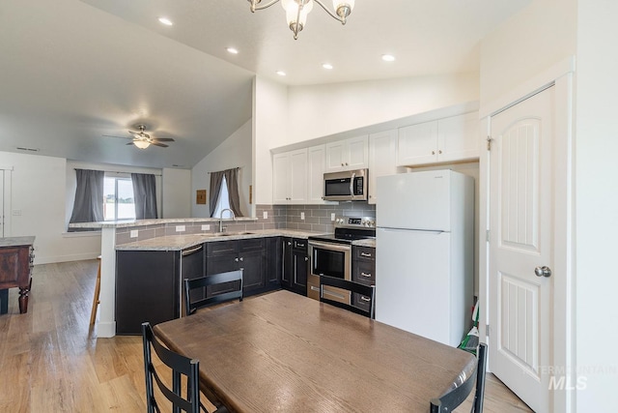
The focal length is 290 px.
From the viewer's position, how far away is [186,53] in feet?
12.8

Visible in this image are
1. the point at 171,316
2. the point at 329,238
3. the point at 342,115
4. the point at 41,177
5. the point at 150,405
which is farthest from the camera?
the point at 41,177

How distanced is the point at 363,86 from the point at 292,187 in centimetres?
184

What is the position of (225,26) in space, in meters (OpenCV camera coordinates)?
(-0.89, -1.90, 3.04)

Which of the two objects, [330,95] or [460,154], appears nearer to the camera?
[460,154]

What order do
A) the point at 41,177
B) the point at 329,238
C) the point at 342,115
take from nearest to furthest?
the point at 329,238 → the point at 342,115 → the point at 41,177

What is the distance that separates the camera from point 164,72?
420 cm

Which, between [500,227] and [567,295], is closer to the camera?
[567,295]

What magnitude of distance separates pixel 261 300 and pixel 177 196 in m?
7.40

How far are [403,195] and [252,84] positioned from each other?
326cm

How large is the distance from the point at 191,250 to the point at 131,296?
2.31ft

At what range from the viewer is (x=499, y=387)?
2.10 meters

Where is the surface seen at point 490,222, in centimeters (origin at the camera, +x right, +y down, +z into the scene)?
(143, 13, 226)

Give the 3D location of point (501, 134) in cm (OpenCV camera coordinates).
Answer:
(145, -54, 216)

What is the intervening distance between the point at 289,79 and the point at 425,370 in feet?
14.6

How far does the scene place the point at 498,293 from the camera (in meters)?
2.17

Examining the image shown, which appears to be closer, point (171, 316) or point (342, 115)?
point (171, 316)

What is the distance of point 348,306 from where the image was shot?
1711 mm

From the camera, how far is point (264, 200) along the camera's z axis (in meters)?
4.78

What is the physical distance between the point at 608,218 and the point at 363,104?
10.3 ft

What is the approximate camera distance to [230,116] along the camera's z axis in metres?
5.80

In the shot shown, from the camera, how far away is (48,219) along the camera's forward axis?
6.27 meters

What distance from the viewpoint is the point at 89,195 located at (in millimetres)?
6906
